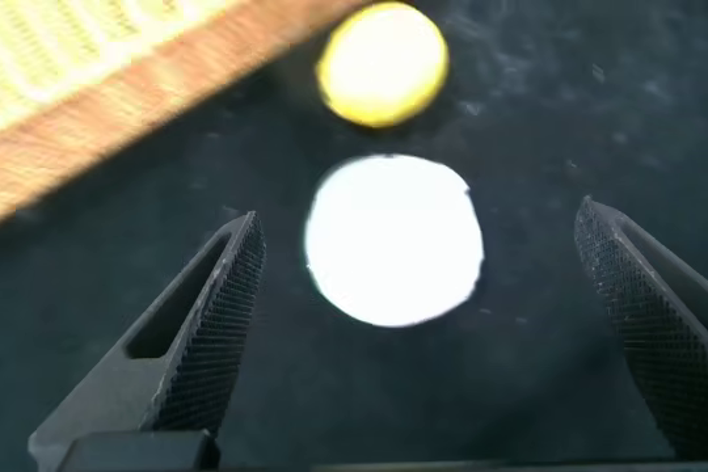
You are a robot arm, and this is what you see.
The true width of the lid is 11.1 centimetres.
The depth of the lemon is 24.6 centimetres.
